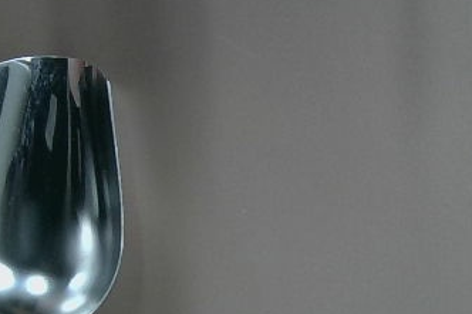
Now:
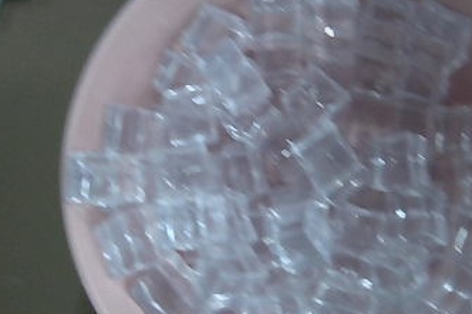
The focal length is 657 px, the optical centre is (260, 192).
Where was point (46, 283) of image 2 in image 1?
out of view
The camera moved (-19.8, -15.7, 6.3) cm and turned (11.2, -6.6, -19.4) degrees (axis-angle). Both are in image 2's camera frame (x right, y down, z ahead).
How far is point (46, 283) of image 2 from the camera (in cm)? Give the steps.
Same point in image 1: out of view, so can't triangulate
Depth ≈ 36.2 cm
